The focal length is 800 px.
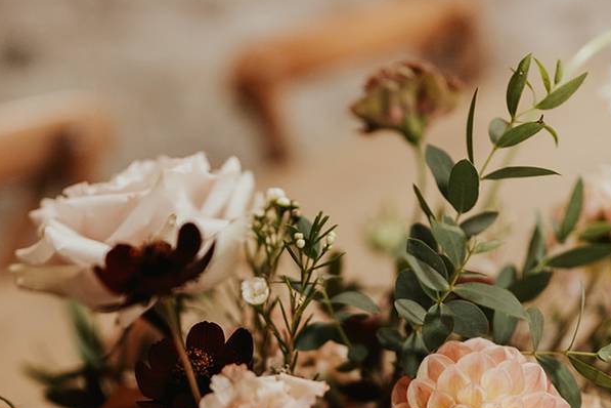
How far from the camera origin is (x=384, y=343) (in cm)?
47

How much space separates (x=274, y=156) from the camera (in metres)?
1.61

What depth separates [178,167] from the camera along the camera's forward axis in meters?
0.46

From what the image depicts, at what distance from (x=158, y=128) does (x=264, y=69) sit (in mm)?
871

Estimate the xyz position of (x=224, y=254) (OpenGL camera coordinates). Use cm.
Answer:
(-4, -3, -44)

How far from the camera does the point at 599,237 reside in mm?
573

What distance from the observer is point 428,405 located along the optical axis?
0.40 m

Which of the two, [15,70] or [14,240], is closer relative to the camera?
[14,240]

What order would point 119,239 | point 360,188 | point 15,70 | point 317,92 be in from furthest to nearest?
point 317,92, point 15,70, point 360,188, point 119,239

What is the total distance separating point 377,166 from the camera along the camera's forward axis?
1.42 meters

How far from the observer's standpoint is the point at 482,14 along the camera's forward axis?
2.32 metres

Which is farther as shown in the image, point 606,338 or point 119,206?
point 606,338

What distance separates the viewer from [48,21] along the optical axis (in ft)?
7.42

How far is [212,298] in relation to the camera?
56cm

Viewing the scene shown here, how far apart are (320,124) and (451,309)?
2335mm

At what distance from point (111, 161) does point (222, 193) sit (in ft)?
6.72

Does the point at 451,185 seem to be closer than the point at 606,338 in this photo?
Yes

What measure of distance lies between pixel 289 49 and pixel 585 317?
3.81 feet

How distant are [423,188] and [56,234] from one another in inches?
11.8

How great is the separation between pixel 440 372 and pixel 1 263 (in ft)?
3.95

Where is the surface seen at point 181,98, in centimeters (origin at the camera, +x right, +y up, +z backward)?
(-39, 33, -251)

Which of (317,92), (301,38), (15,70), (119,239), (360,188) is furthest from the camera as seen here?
(317,92)

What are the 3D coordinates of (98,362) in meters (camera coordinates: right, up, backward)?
(-0.17, -0.13, -0.64)
